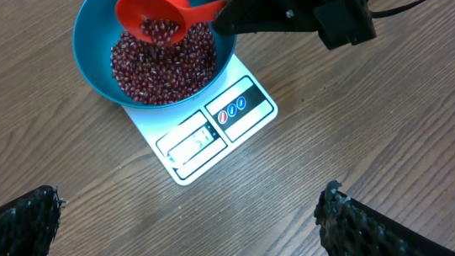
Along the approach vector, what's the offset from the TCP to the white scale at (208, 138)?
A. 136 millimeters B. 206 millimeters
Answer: B
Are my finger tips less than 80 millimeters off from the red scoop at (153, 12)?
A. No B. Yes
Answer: A
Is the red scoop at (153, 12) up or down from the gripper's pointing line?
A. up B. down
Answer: A
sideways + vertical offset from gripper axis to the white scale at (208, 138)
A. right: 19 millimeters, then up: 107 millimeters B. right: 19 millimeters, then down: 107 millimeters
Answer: B
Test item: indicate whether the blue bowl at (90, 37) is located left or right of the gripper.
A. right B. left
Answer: B
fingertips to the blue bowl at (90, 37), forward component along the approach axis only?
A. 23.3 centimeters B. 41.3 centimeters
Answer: A
